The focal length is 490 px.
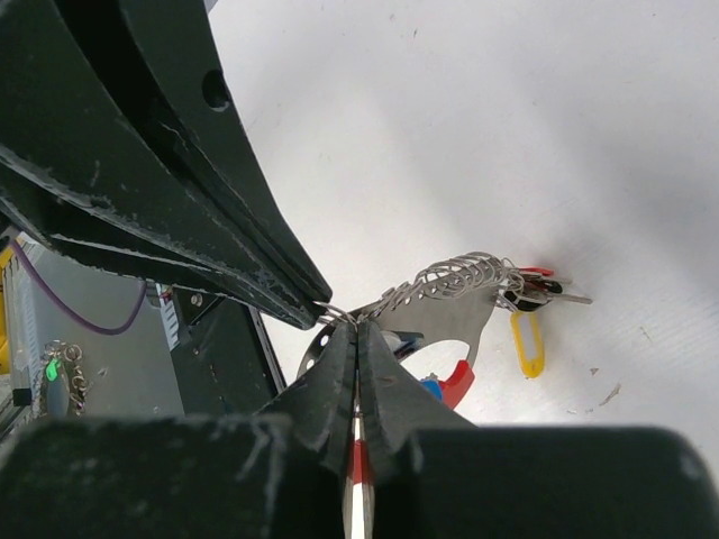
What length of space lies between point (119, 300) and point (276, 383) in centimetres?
31.9

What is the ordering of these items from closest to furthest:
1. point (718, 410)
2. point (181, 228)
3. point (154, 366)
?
point (181, 228) → point (718, 410) → point (154, 366)

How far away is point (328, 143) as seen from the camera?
18.06 inches

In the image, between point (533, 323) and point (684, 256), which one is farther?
point (533, 323)

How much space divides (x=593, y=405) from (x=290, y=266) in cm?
23.5

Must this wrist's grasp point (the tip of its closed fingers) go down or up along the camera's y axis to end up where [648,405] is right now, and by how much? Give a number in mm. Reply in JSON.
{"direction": "down", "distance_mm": 59}

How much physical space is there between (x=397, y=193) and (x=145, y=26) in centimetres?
32.3

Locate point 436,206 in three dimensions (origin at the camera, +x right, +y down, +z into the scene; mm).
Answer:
(60, -49, 378)

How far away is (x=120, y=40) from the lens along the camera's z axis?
8.7cm

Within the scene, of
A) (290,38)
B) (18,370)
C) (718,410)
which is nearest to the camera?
(718,410)

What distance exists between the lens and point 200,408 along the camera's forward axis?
0.51 metres

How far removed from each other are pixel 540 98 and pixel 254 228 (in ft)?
0.93

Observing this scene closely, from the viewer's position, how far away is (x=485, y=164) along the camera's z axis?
1.172 feet

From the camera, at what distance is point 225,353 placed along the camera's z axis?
50.1 centimetres

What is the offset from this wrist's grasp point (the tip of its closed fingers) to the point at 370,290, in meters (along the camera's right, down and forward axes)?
(0.009, -0.002, 0.256)

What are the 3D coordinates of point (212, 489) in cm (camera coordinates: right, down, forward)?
(-0.9, 1.4, 3.0)

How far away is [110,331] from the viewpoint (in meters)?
0.63

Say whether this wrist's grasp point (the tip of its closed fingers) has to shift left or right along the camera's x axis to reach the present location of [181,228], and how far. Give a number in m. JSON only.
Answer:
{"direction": "left", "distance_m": 0.041}

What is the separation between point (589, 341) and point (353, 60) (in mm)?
325

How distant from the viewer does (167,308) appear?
1.894 ft

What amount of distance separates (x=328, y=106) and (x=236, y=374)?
280mm

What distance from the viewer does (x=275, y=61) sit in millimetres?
526

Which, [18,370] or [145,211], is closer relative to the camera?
[145,211]

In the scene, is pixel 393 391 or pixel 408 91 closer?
pixel 393 391

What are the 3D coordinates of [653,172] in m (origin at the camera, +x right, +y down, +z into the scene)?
(0.177, -0.059, 0.290)

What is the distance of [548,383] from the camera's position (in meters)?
0.31

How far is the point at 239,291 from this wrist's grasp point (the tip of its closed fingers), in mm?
39
